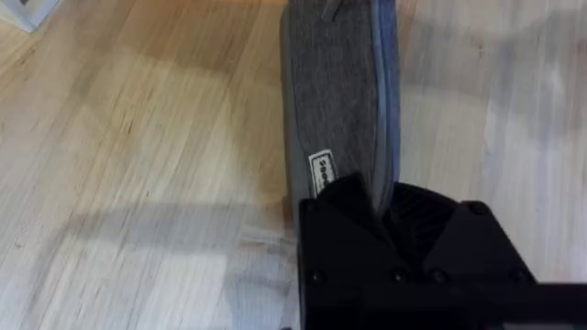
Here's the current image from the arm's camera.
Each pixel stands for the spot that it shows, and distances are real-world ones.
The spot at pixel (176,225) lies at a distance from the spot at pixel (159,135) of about 6.9 cm.
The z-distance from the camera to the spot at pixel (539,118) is 32.8 cm.
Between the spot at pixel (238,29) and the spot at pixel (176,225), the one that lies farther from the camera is the spot at pixel (238,29).
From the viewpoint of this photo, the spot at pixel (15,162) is 22.6 cm away.
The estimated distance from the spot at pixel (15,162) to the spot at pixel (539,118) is 44.6 cm.
